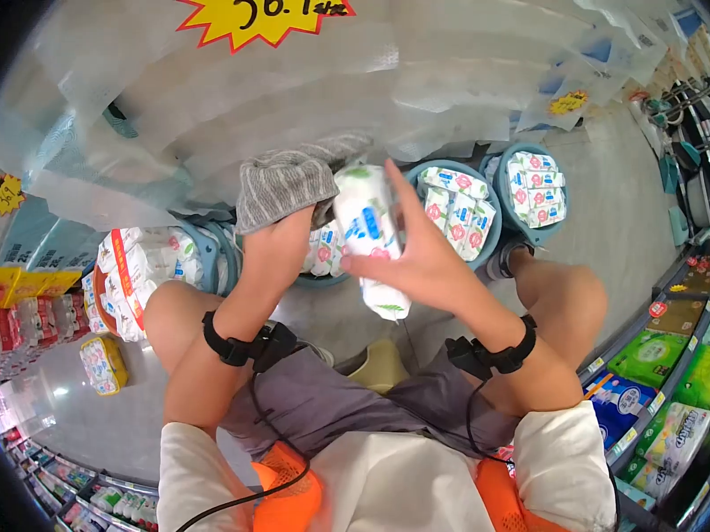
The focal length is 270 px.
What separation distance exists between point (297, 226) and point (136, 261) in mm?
380

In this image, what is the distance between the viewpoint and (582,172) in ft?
2.550

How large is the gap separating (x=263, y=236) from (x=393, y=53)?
0.800 ft

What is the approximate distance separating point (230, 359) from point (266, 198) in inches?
6.74

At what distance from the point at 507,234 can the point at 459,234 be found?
24.1 cm

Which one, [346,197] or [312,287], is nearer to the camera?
[346,197]

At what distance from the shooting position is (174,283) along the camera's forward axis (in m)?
0.351

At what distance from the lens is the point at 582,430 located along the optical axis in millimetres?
187

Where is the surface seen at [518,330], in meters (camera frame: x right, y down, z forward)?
(0.174, 0.071, 0.251)

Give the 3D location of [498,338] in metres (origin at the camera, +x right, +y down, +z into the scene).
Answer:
(0.149, 0.077, 0.250)

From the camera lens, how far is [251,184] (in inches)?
7.37

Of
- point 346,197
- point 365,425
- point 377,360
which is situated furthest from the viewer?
point 377,360

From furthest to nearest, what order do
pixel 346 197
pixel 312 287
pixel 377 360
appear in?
1. pixel 312 287
2. pixel 377 360
3. pixel 346 197

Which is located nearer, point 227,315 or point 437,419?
point 227,315

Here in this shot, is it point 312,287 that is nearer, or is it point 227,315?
point 227,315

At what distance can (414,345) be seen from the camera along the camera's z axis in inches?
30.51

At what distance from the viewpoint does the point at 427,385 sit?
44.8 cm

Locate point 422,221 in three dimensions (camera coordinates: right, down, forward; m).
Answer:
(0.068, -0.046, 0.269)

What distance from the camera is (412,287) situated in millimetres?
252

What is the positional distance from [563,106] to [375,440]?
75.4cm

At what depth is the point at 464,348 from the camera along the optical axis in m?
0.292

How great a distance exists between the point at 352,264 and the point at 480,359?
186mm

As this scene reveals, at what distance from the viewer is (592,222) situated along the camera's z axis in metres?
0.772
